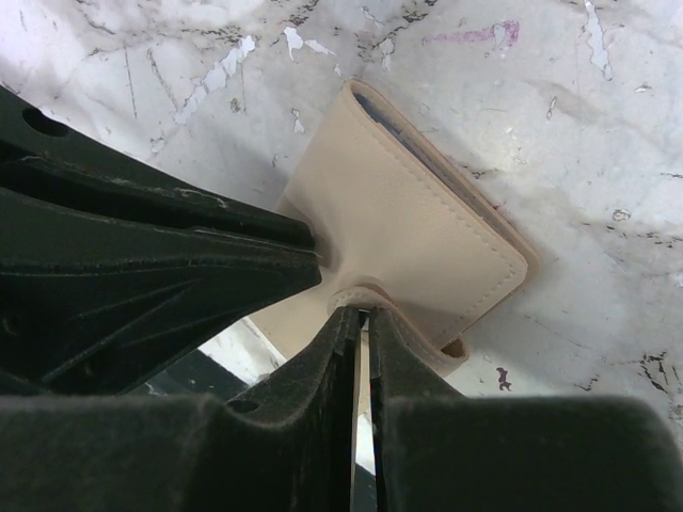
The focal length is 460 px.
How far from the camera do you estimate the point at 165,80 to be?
19.5 centimetres

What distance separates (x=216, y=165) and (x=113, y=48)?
0.232 feet

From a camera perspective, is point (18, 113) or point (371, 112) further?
point (371, 112)

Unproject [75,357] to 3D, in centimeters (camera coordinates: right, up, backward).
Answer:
(-6.9, -2.6, -12.5)

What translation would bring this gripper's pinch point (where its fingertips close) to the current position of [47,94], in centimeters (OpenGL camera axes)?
(-16.2, 10.5, -10.7)

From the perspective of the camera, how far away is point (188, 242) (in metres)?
0.122

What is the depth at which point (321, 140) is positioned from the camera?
144 mm

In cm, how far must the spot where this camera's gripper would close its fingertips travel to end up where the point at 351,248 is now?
2.3

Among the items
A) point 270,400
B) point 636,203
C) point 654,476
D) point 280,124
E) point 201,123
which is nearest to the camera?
point 654,476

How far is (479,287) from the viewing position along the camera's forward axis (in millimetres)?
128

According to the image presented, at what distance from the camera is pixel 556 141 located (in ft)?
0.374

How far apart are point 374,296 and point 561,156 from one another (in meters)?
0.068

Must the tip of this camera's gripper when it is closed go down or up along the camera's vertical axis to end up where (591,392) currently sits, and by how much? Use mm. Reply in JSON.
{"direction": "down", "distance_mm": 22}

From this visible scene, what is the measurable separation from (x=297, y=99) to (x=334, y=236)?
4.9 cm

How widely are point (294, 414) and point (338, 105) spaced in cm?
9.6

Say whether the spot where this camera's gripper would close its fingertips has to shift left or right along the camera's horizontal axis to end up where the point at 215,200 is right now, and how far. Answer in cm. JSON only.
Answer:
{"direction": "left", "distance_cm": 4.4}

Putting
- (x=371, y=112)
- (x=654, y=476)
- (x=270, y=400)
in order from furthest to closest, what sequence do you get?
(x=371, y=112), (x=270, y=400), (x=654, y=476)

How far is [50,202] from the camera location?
0.118 m

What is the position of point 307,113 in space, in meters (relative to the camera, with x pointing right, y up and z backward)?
(-0.011, 0.048, -0.159)

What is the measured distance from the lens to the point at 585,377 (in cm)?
13.4

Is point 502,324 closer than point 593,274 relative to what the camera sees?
No

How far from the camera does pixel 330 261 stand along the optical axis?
0.516 ft

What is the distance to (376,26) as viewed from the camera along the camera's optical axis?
132mm

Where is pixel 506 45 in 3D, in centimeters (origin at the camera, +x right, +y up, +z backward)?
(4.1, 5.3, -11.3)

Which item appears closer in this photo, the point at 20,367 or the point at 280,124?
the point at 20,367

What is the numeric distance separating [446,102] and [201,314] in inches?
3.75
